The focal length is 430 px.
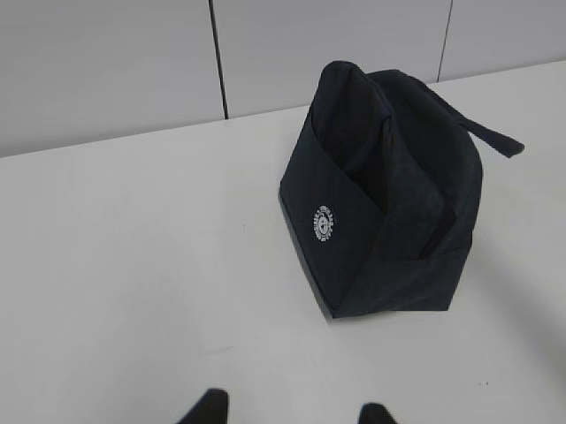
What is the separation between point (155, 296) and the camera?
16.97 inches

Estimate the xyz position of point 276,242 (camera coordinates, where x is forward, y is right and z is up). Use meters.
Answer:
(0.482, -0.008, -0.050)

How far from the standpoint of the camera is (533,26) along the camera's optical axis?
74.5 centimetres

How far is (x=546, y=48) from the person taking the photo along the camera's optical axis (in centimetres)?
78.1

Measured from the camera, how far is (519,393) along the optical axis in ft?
1.136

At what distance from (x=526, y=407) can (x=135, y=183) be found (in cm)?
47.7

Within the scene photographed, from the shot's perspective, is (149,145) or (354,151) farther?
(149,145)

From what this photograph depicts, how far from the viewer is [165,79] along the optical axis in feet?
2.043

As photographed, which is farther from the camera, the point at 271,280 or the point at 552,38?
the point at 552,38

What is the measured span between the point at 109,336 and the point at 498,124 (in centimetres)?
58.1

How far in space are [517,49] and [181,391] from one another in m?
0.764

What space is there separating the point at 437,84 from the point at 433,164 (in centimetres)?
45.7

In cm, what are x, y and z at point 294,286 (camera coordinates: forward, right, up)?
(43.6, 1.2, -8.9)

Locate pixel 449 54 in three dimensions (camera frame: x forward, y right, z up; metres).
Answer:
(0.734, 0.279, 0.241)

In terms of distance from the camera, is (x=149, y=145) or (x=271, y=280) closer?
(x=271, y=280)

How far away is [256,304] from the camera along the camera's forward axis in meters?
0.422

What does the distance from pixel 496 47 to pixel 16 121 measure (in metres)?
0.762

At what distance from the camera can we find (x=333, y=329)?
0.397m

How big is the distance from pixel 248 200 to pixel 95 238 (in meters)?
0.180

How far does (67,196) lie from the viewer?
0.549 m

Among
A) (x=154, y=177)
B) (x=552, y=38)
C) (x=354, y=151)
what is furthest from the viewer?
(x=552, y=38)

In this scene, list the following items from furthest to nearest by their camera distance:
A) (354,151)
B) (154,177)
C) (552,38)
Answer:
1. (552,38)
2. (154,177)
3. (354,151)

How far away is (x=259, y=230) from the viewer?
497mm
